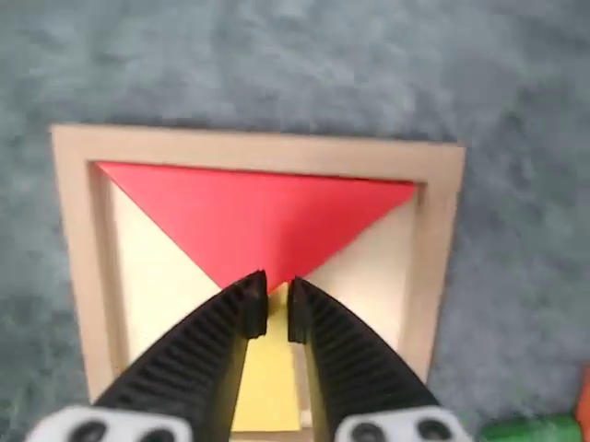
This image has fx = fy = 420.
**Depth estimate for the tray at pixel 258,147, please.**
12.6cm

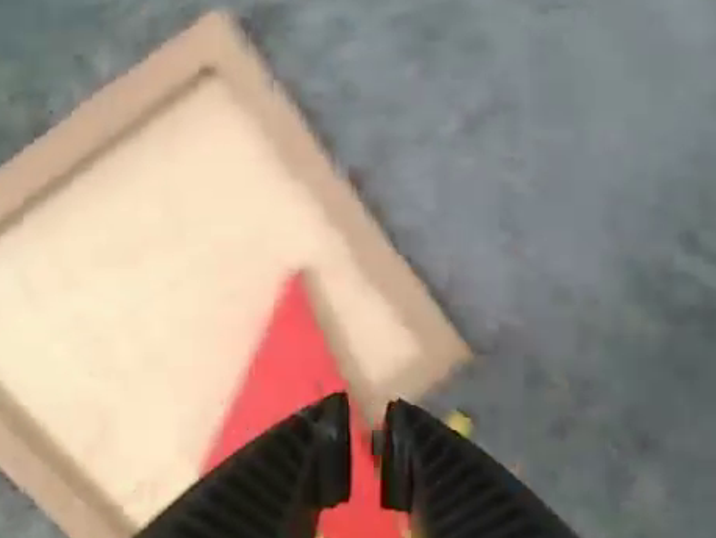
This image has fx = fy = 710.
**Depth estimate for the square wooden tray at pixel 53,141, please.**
19.8cm

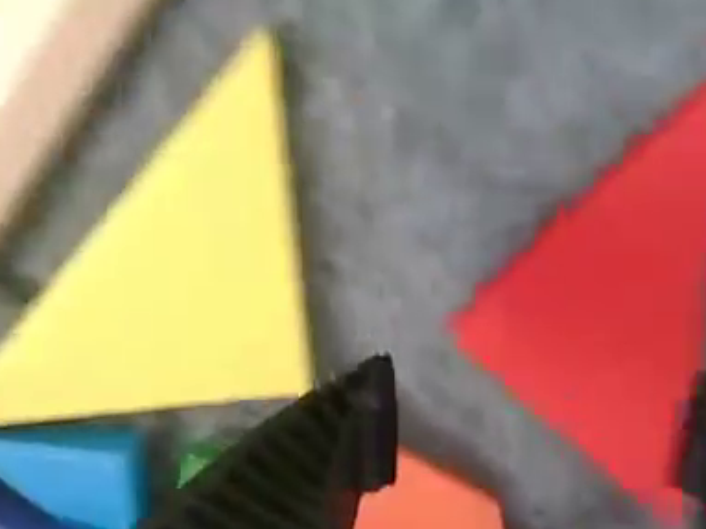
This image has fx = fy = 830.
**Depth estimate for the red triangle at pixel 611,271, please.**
15.7cm

